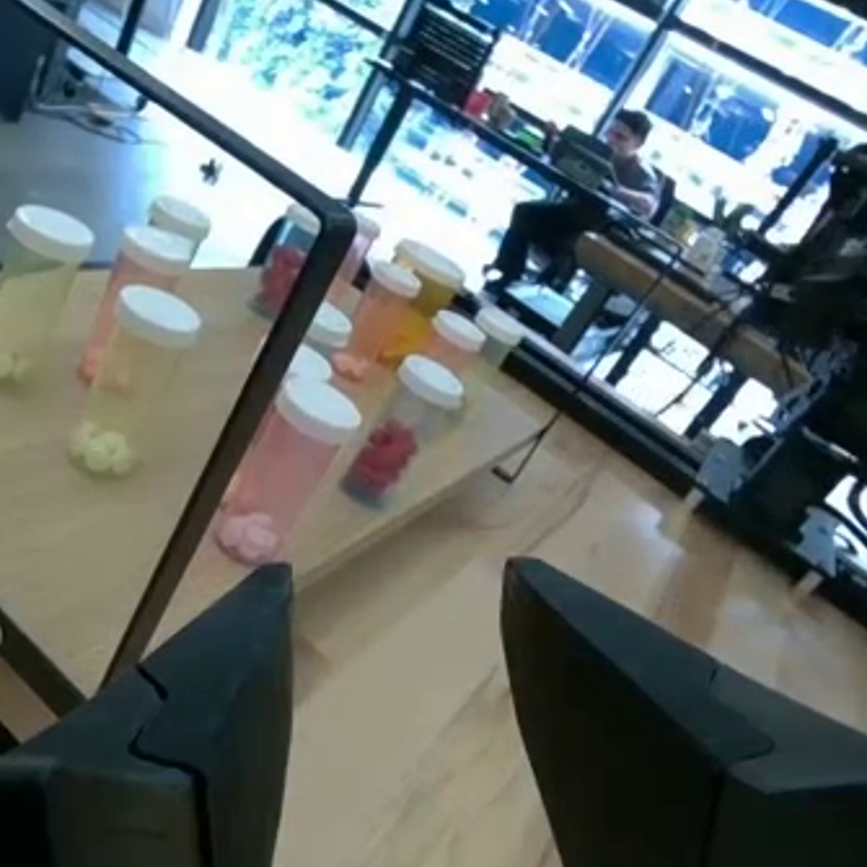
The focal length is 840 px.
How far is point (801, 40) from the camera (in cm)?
317.1
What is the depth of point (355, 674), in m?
0.335
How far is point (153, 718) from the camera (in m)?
0.065
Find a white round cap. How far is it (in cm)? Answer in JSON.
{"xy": [430, 381], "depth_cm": 34.2}
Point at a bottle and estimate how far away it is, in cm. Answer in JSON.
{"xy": [50, 241], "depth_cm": 28.2}
